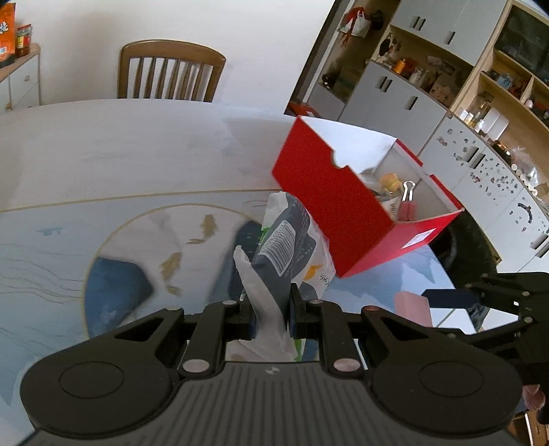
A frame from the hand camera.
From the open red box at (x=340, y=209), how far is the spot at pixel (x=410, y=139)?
About 199.8 cm.

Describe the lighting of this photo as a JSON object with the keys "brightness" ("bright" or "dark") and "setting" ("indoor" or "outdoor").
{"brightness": "bright", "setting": "indoor"}

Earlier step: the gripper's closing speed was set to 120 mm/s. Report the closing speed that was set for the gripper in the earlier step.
The gripper's closing speed was set to 120 mm/s.

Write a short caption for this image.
Robot gripper at a kitchen table

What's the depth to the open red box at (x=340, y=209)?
Maybe 29.5 cm.

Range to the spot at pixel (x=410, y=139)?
181.9 cm.

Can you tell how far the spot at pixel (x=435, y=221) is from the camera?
The spot at pixel (x=435, y=221) sits about 30.2 cm away.

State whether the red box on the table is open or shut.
Open

